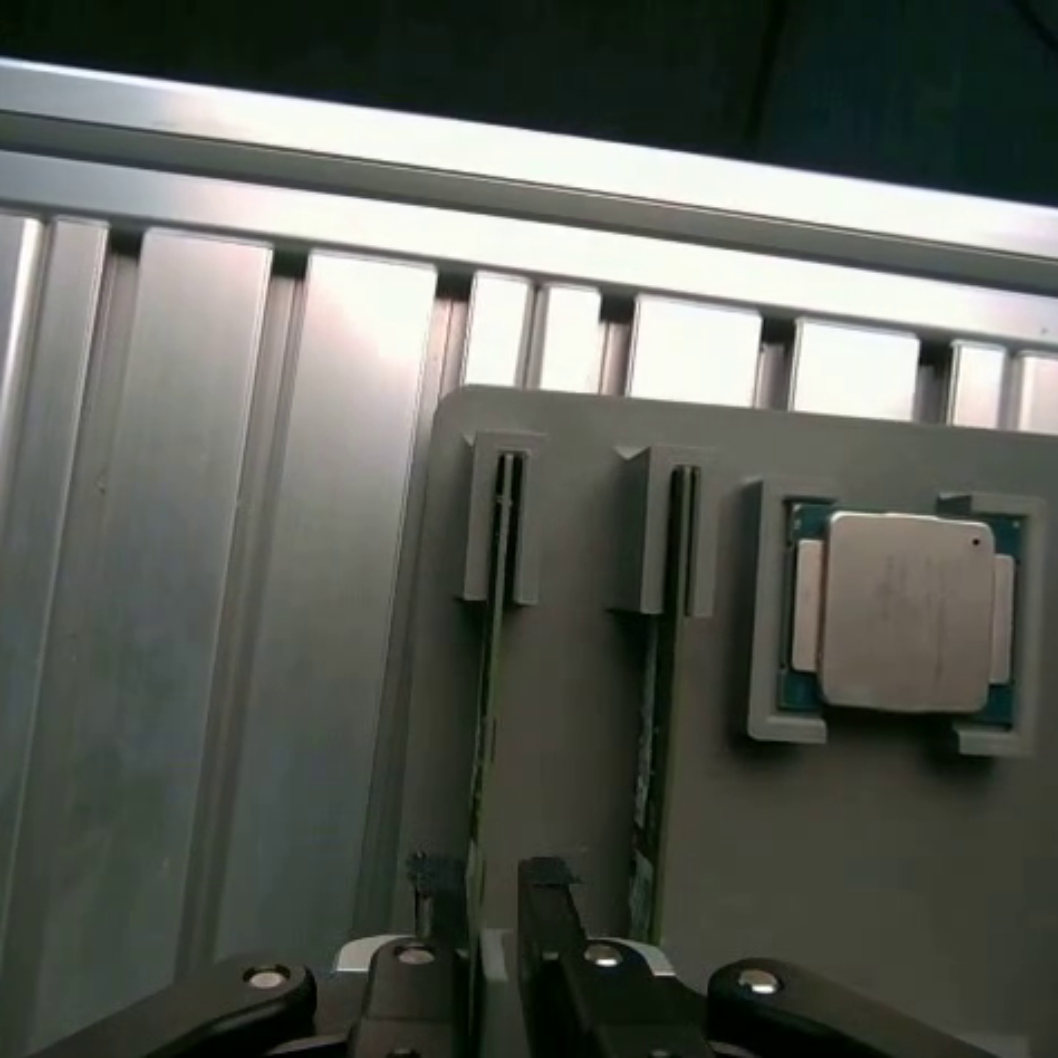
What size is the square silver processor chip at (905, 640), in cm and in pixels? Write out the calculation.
Physical size ≈ 4.2 cm
Opposite edges: (903, 710), (911, 516)
Apparent size = √((911 − 903)² + (710 − 516)²) = 194 px
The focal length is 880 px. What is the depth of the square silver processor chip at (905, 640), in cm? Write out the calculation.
Depth = focal length × physical size / apparent size = 880 × 4.2 / 194 = 19.1 cm
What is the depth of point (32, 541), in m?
0.207
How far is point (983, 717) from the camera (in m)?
0.193
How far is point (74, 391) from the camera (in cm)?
21.0
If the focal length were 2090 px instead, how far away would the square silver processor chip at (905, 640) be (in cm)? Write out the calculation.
Depth = focal length × physical size / apparent size = 2090 × 4.2 / 194 = 45.2 cm
